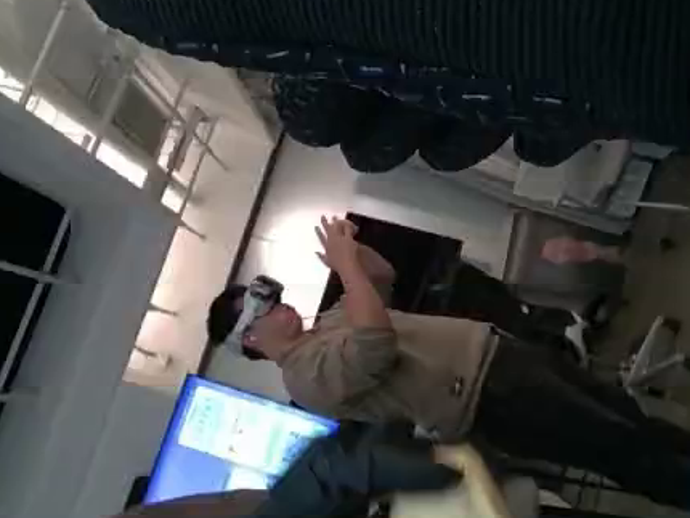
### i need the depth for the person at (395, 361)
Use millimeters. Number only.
1365

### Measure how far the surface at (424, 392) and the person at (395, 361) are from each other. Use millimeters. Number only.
86

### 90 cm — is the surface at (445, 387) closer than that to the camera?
nope

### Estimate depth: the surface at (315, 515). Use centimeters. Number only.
27.6

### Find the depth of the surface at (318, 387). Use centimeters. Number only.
135.2

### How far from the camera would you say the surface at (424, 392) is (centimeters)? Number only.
134.8

